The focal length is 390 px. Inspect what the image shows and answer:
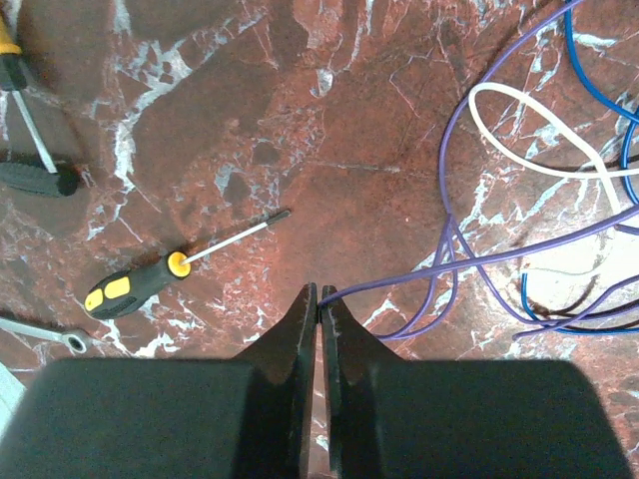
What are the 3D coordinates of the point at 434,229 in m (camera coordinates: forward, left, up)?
(0.171, -0.050, 0.005)

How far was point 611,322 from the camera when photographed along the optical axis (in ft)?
0.539

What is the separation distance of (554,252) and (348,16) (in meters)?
0.124

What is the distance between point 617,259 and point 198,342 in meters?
0.235

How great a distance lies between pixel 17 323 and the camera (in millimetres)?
316

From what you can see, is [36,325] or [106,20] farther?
[36,325]

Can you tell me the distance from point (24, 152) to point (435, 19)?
0.239 metres

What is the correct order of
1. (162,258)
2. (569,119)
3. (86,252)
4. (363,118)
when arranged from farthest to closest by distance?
1. (86,252)
2. (162,258)
3. (363,118)
4. (569,119)

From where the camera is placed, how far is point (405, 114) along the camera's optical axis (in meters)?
0.154

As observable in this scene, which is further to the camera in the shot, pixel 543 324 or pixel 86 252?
pixel 86 252

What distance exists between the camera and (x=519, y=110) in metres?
0.141

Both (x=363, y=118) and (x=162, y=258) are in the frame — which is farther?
(x=162, y=258)

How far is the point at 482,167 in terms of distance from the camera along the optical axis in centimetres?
15.3

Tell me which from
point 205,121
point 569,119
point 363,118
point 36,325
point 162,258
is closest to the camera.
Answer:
point 569,119

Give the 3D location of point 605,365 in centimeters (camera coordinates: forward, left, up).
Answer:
(17.4, -12.8, -5.6)

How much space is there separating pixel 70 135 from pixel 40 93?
0.98 inches

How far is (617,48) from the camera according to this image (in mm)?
124

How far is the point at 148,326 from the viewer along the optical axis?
0.271 metres

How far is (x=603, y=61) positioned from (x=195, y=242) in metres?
0.198

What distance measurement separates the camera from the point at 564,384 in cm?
3.2

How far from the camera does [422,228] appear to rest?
0.173 m

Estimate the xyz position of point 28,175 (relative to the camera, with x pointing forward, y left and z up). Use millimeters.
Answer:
(220, 166, 37)

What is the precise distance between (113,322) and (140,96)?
17.2cm
